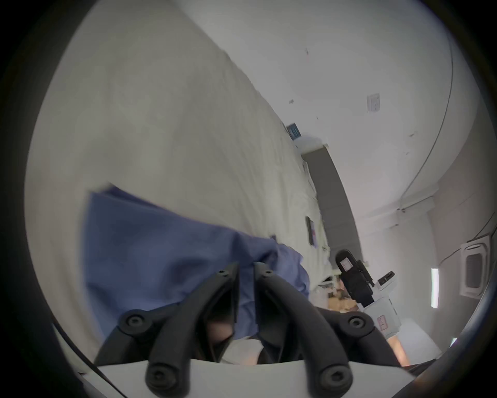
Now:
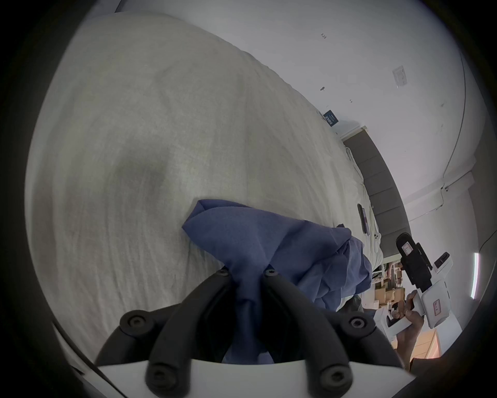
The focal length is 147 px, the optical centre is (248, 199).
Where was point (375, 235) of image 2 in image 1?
[323, 247]
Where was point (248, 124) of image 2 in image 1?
[185, 123]
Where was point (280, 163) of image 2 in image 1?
[211, 166]
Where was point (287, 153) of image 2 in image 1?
[224, 156]
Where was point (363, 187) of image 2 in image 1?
[315, 201]
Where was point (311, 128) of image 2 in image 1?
[266, 136]
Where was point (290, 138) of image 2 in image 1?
[233, 142]
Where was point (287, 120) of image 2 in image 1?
[238, 124]
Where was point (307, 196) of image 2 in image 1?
[238, 203]
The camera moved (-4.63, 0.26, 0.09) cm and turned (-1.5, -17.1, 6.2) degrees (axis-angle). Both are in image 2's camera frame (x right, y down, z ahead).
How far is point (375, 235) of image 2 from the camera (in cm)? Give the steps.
Same point in image 1: (323, 247)
Lens distortion: too large to triangulate
Depth ≈ 72.4 cm
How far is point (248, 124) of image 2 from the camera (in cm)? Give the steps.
Same point in image 1: (185, 123)
Lens distortion: too large to triangulate
Depth ≈ 20.5 cm
